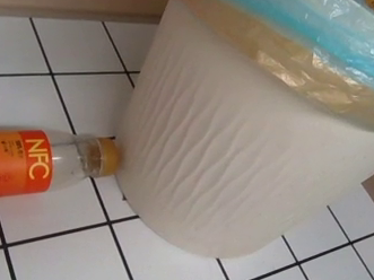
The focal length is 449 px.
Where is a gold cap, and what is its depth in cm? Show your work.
Pixel: (109, 156)
Edges: (108, 139), (110, 175)
Span in pixels = √((110 - 108)² + (175 - 139)²) = 36 px
True span ≈ 3.5 cm
Distance = focal length × true span / span in pixels = 449 × 3.5 / 36 = 43.7 cm
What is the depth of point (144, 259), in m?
0.433
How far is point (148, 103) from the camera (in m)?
0.382
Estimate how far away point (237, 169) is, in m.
0.340
